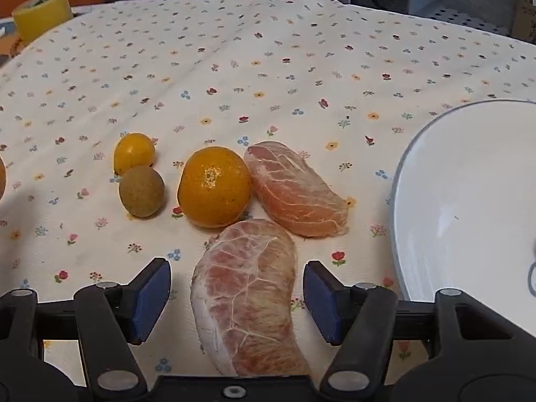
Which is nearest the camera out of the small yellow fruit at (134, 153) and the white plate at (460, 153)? the white plate
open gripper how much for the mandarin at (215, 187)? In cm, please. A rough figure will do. 4cm
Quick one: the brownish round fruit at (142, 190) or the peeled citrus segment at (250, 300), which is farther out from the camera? the brownish round fruit
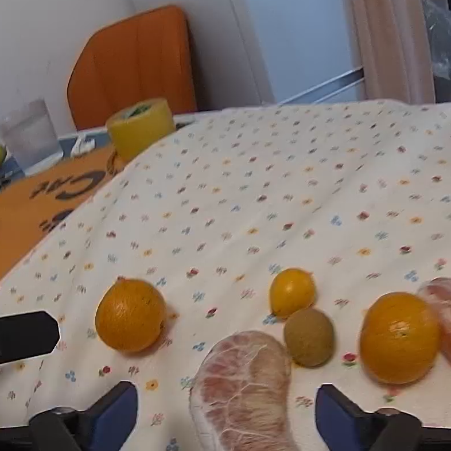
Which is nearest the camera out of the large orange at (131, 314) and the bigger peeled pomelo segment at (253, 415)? the bigger peeled pomelo segment
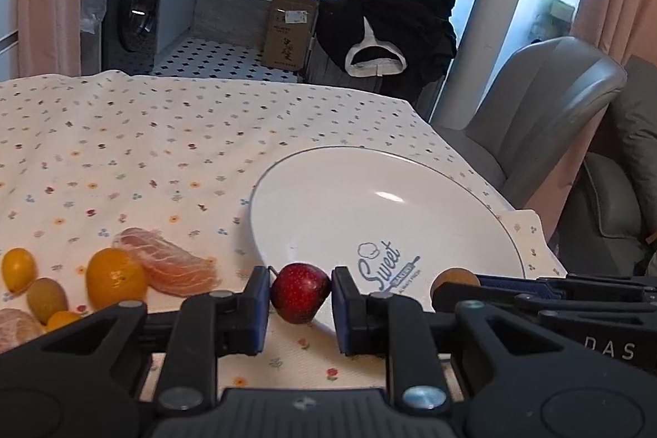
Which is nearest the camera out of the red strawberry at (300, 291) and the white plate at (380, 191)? the red strawberry
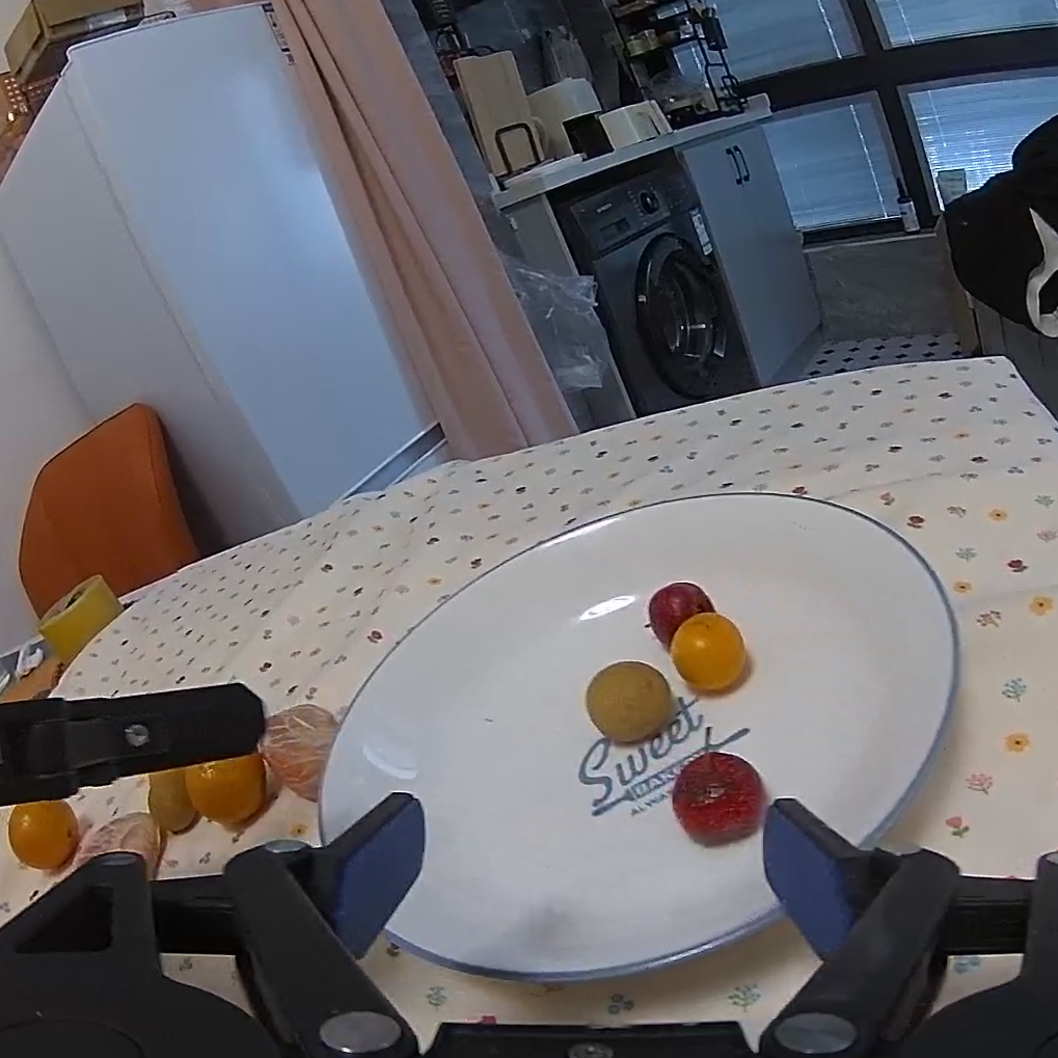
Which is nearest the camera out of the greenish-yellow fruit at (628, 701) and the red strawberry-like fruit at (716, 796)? the red strawberry-like fruit
